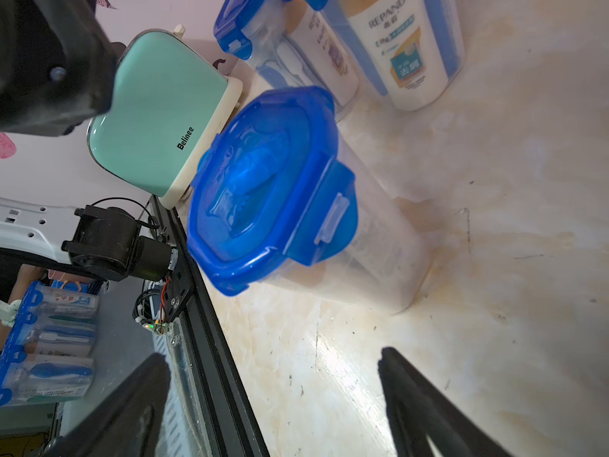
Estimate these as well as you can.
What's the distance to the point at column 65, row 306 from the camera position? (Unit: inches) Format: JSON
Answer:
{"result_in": 22.0}
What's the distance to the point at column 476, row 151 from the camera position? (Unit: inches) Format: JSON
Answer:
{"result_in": 8.1}
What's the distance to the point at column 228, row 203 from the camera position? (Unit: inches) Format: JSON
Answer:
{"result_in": 4.4}
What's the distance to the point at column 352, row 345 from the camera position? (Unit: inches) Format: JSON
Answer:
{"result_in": 8.3}
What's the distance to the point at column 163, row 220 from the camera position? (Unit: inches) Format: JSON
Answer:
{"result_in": 20.8}
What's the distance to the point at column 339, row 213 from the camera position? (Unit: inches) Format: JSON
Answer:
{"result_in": 3.7}
